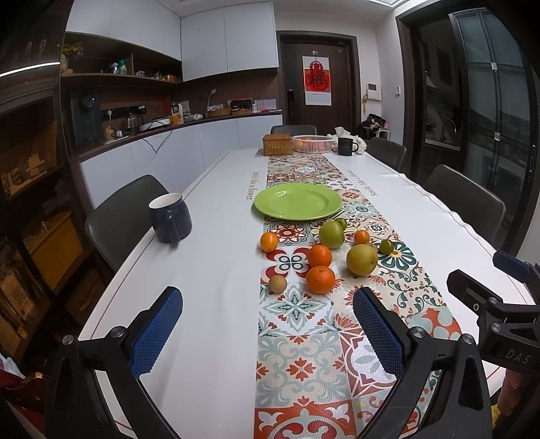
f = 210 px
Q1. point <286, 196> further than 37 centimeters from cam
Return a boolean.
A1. True

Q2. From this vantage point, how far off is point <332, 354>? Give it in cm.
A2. Approx. 20.0 centimeters

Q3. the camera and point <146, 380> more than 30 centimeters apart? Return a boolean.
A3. False

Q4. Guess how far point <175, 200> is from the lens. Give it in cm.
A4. Approx. 42.7 centimeters

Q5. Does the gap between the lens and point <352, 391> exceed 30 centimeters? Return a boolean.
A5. False

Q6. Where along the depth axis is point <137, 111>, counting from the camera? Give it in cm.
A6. Approx. 137.8 centimeters

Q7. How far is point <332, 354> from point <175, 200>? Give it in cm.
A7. Approx. 41.5 centimeters

